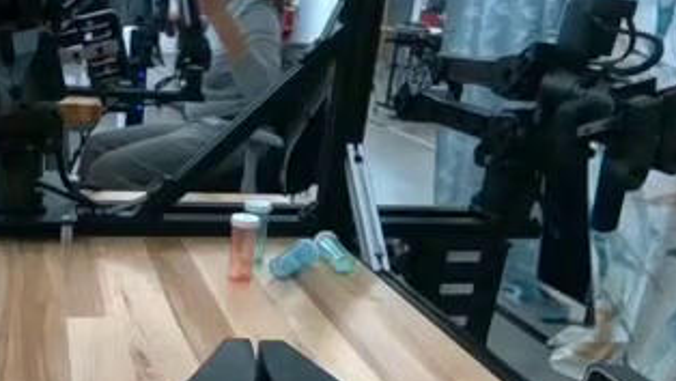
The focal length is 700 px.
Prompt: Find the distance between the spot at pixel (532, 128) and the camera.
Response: The camera is 865 millimetres from the spot at pixel (532, 128).

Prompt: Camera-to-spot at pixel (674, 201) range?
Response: 2455 millimetres or so.

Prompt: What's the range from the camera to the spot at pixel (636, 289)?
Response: 2529 millimetres from the camera.

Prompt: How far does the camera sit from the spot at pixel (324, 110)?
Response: 864 millimetres from the camera.

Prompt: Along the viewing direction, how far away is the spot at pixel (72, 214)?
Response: That's 722 millimetres.

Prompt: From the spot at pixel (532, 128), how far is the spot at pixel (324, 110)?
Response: Somewhere around 239 millimetres.

